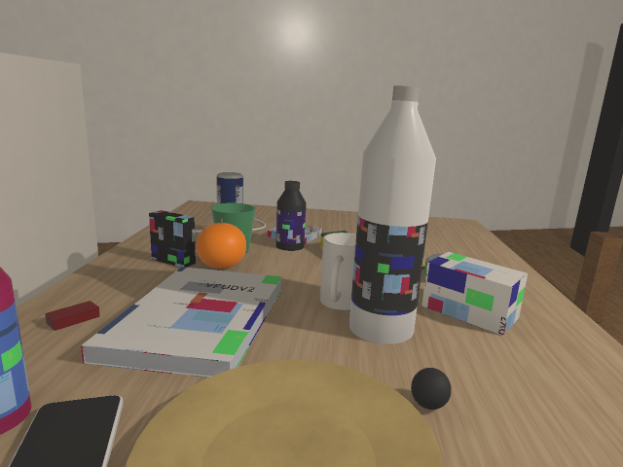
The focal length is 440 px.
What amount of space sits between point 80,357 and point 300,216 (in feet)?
1.50

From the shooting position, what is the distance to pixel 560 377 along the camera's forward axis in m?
0.48

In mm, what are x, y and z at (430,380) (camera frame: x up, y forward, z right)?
(-143, 414, 115)

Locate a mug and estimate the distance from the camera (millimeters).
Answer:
[346,270], 614 millimeters

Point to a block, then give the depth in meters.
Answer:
(72, 315), 0.565 meters

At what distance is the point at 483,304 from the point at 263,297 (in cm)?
30.4

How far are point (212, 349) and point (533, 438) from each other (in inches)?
13.11

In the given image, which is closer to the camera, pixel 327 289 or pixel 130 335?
pixel 130 335

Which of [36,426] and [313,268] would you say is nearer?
[36,426]

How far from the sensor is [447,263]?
62.8 cm

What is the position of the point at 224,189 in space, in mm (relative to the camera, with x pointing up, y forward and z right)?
(88, 886, -172)

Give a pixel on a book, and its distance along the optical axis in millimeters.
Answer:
[188,324], 533 millimeters

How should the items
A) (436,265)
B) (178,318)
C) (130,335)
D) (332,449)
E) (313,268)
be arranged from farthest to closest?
(313,268), (436,265), (178,318), (130,335), (332,449)

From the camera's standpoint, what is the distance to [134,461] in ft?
1.12

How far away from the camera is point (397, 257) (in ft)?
1.68

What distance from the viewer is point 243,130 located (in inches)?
112.75

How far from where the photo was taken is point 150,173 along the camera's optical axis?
110.36 inches

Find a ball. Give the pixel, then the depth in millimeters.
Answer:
(430, 388), 410 millimeters

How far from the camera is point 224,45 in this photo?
269.0cm

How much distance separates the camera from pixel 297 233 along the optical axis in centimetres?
86.5

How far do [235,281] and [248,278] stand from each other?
22mm
